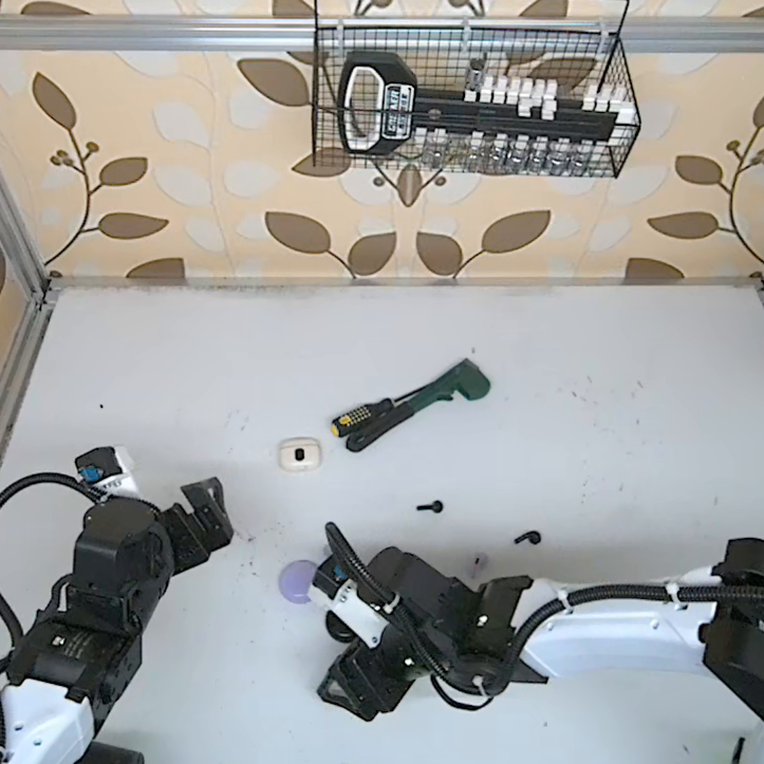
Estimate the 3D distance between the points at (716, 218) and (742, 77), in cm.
23.4
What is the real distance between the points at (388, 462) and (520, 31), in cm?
55.3
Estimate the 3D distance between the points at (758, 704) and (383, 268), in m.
0.887
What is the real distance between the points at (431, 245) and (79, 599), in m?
0.764
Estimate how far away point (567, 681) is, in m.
0.596
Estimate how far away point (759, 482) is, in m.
1.006
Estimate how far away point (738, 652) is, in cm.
45.8
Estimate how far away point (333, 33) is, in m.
0.912
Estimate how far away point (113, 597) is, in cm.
61.6
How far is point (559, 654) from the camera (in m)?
0.580
